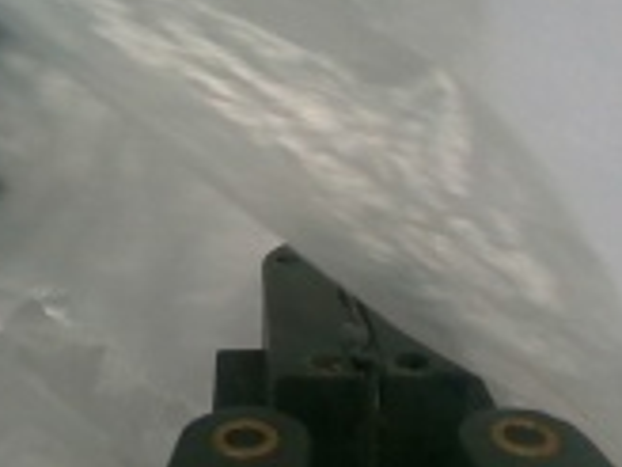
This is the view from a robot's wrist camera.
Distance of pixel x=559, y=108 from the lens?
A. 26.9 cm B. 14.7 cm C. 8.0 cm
B.
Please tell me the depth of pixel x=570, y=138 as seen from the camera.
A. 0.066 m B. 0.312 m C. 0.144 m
C.
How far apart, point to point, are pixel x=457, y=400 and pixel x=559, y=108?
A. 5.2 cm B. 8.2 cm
B.
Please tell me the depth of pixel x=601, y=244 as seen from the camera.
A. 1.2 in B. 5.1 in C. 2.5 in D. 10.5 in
B.
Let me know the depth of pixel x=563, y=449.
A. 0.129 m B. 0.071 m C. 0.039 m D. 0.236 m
B.
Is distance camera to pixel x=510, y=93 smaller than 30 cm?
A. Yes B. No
A.
